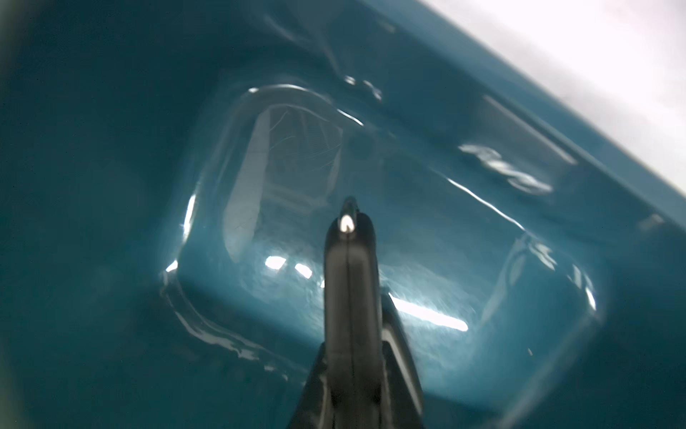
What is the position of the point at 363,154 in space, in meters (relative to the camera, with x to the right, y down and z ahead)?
(0.004, -0.026, 0.109)

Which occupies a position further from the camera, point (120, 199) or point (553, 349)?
point (553, 349)

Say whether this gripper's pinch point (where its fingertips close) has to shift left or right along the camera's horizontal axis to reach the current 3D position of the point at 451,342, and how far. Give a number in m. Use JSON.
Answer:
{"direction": "right", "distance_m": 0.055}

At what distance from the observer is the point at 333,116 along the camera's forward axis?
105 millimetres

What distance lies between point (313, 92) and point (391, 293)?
10.0 cm

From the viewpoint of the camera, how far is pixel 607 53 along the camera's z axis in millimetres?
100

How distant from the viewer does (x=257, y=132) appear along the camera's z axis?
10.7 centimetres

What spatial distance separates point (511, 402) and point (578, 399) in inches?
1.38

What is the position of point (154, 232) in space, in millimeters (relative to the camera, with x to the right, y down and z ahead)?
(-92, 7, 110)

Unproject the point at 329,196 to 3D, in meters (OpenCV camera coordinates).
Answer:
(-0.012, -0.008, 0.115)

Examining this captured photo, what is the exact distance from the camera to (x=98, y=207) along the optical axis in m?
0.082

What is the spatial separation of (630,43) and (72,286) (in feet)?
0.769

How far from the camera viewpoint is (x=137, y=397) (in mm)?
100

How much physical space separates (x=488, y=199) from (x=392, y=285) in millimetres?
62

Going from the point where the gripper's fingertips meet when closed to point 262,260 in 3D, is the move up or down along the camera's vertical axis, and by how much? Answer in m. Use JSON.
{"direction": "up", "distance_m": 0.028}

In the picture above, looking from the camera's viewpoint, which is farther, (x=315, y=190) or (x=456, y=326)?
(x=456, y=326)

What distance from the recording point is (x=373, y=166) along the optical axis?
0.110 meters

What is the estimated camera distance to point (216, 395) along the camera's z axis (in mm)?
116

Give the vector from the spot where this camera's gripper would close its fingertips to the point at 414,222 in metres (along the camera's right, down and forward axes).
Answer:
(0.029, -0.047, 0.023)

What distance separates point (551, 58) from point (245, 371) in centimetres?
20.0

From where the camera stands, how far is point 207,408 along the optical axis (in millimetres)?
110

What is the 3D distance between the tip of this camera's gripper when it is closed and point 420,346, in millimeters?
60

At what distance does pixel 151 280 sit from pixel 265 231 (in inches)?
2.35

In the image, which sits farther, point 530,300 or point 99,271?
point 530,300

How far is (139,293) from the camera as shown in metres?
0.114
